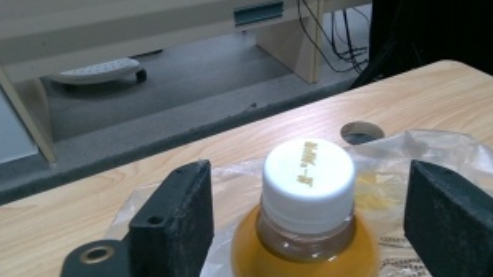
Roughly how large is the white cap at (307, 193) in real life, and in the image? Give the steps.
Actual span: about 3.1 cm
Endpoints: (307, 139), (307, 232)
Span in pixels = 232 - 139 = 93 px
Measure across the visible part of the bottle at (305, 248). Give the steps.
Actual span: about 5.3 cm
Endpoints: (232, 248), (376, 248)
Span in pixels = 376 - 232 = 144 px
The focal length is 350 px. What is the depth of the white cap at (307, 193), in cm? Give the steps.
Depth = focal length * actual span / span in pixels = 350 * 3.1 / 93 = 11.7 cm
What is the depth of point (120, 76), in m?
1.644
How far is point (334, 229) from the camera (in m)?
0.111
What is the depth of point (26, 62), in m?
1.082
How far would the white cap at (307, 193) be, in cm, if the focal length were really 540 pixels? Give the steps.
Depth = focal length * actual span / span in pixels = 540 * 3.1 / 93 = 18.0 cm
